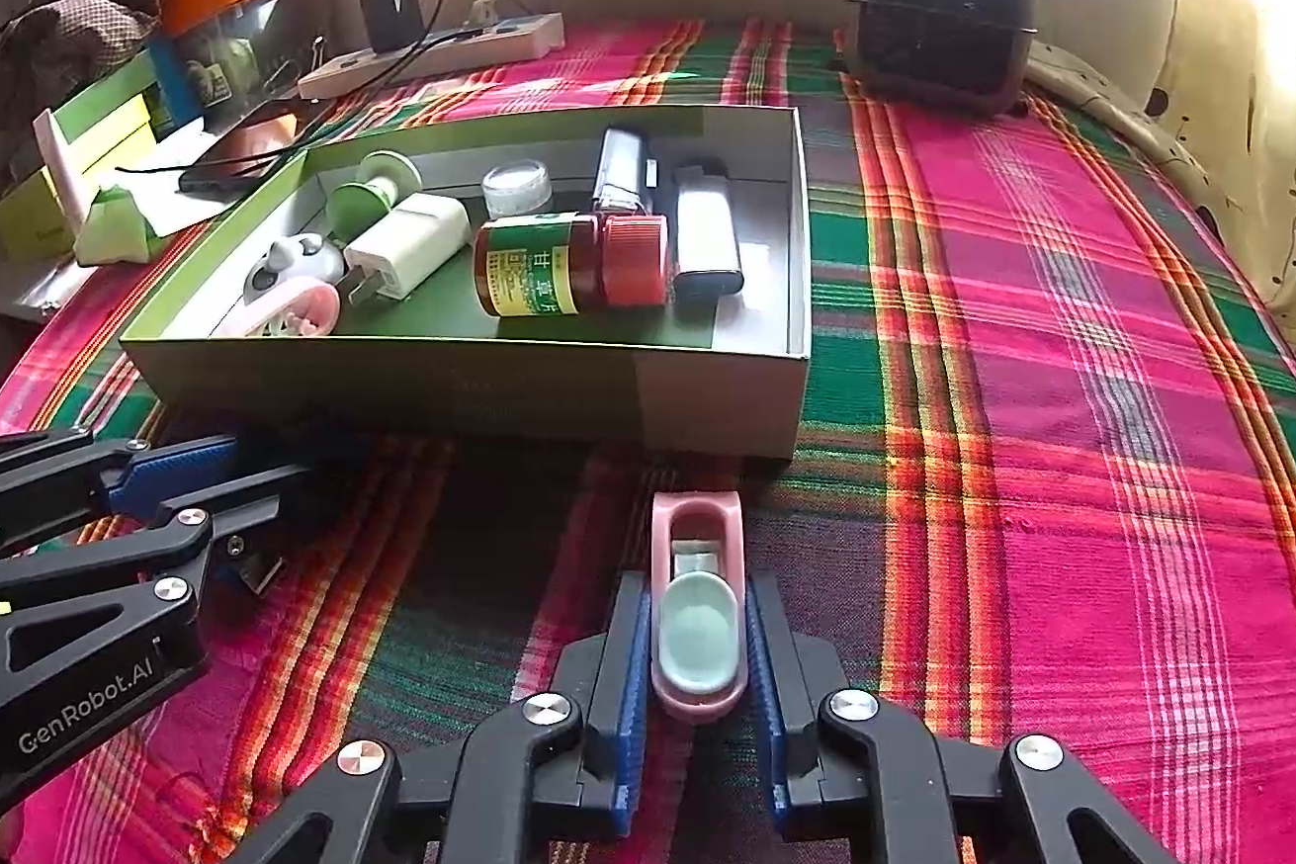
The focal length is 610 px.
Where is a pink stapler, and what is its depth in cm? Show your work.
Location: (696, 531)
Opposite edges: (651, 608), (743, 607)
Apparent size = √((743 − 651)² + (608 − 607)²) = 92 px
Real size ≈ 1.7 cm
Depth = focal length × real size ÷ apparent size = 610 × 1.7 ÷ 92 = 11.3 cm
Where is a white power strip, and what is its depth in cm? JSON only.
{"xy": [532, 36], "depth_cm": 38.8}
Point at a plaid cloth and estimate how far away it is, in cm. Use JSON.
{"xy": [1070, 494], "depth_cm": 14.0}
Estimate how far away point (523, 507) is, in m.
0.146
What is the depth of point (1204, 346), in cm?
17.6
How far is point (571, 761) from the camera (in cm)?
7.1
